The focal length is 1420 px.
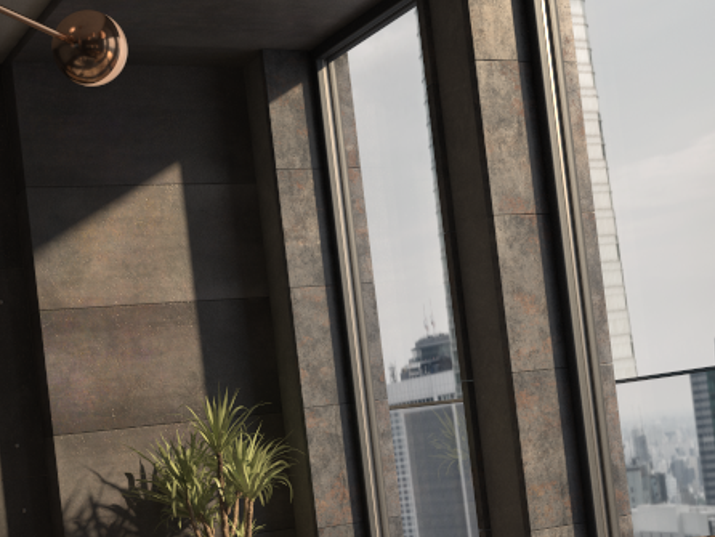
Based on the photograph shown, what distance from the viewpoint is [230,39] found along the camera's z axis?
6.99 metres

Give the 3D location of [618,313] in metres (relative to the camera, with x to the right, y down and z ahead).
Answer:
(0.96, 0.17, 5.21)

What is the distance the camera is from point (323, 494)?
275 inches

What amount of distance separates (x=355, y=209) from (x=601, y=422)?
84.9 inches

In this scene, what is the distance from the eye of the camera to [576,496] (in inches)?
211

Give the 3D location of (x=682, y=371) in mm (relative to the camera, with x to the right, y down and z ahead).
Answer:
(1134, 357, 4897)

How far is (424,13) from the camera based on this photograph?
19.0ft

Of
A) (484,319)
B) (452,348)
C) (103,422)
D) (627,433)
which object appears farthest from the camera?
(103,422)

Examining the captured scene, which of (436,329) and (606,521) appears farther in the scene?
(436,329)

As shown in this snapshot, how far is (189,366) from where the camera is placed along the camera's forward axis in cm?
712

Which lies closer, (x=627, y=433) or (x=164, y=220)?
(x=627, y=433)

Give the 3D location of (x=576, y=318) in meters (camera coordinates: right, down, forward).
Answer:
(0.84, 0.19, 5.42)

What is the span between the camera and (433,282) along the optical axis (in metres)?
6.40

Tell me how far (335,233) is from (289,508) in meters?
1.44

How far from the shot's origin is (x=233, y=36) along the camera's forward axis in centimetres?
695

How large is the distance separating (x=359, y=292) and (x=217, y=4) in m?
1.56

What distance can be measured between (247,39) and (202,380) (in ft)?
5.55

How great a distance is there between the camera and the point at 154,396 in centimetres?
702

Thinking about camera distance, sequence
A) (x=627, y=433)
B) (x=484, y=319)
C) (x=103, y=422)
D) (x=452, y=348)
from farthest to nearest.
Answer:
(x=103, y=422) → (x=452, y=348) → (x=484, y=319) → (x=627, y=433)

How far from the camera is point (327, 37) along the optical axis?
7147mm

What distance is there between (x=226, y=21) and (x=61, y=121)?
992 mm

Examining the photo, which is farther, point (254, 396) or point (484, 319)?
point (254, 396)

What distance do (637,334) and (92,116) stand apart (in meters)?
3.21
